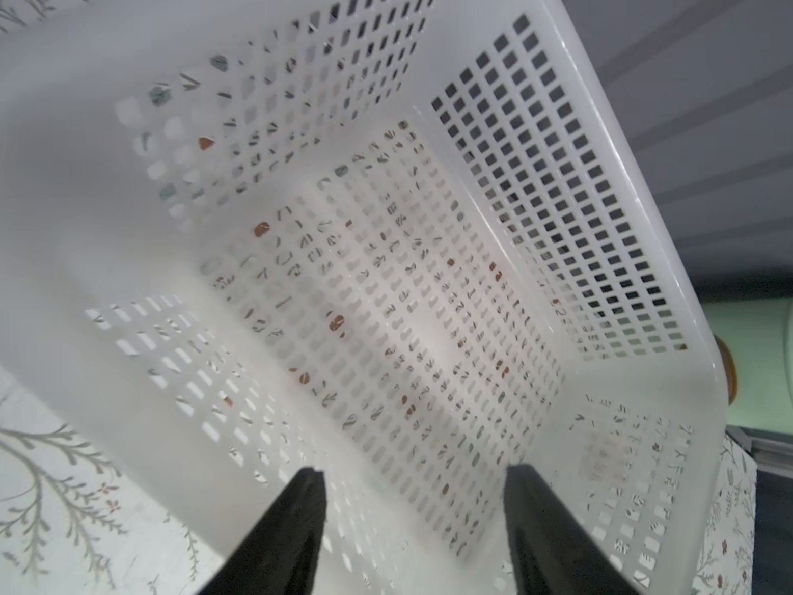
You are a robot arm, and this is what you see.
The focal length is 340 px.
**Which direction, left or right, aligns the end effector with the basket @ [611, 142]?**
right

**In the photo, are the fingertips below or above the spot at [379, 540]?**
Above.

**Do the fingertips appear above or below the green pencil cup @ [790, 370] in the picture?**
Below.

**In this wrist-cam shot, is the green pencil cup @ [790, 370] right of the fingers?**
Yes.

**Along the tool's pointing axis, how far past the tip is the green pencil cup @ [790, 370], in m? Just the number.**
0.129

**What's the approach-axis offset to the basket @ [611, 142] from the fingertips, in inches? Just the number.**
6.0

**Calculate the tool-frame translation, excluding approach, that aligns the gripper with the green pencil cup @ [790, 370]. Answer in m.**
0.269 right, then 0.070 down

